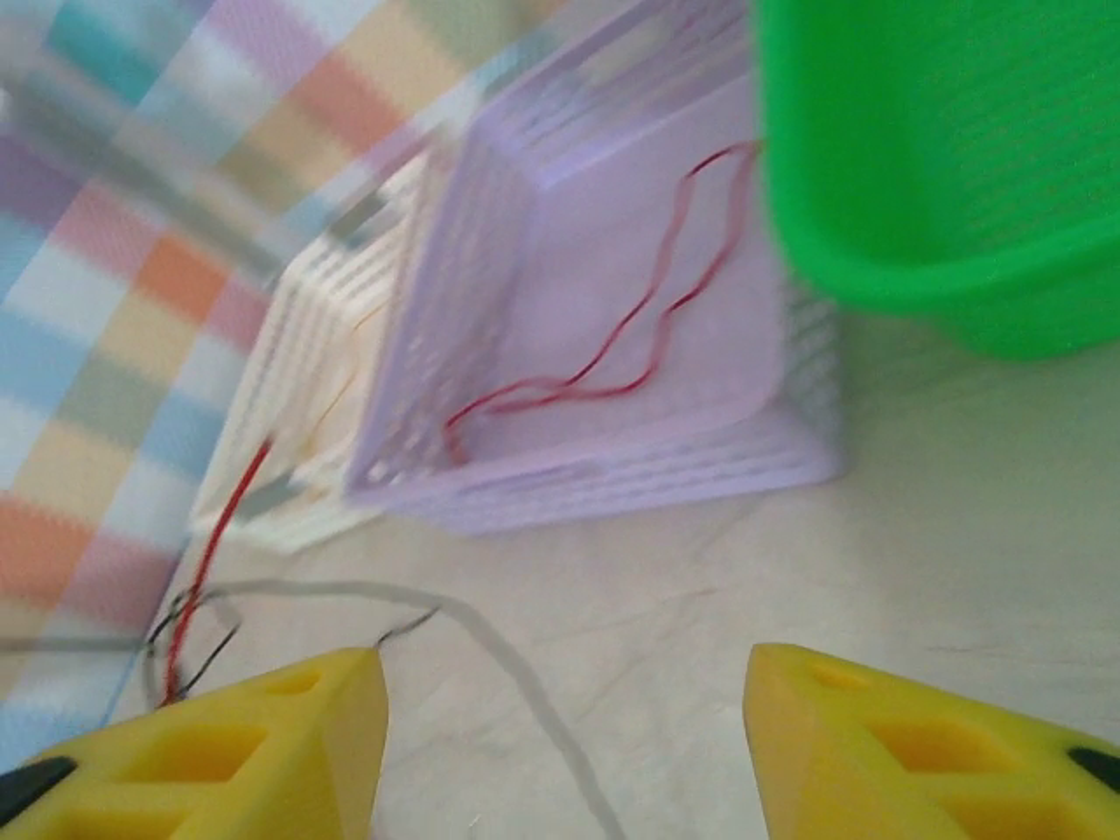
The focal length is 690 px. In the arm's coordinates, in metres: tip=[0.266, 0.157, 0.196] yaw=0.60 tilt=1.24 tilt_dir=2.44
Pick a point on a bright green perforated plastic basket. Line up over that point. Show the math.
Bright green perforated plastic basket: at (942, 132)
Going straight down, the gripper lands: below the image
Offset right in the image ≈ 0.100 m
Offset up in the image ≈ 0.279 m
Image right, in the arm's axes = (cos(yaw), sin(yaw)) = (cos(0.60), sin(0.60)) = (0.825, 0.565)
Image up, in the arm's axes = (-sin(yaw), cos(yaw)) = (-0.565, 0.825)
Move = offset right × image right + offset up × image up = 0.100 × (0.825, 0.565) + 0.279 × (-0.565, 0.825) = (-0.075, 0.287) m
Target = tip + move = (0.266, 0.157) + (-0.075, 0.287) = (0.191, 0.444) m
Distance to move = √((-0.075)² + 0.287²) = 0.297 m
Already lined up (within 0.02 m)? 0.297 ≥ 0.02, so no
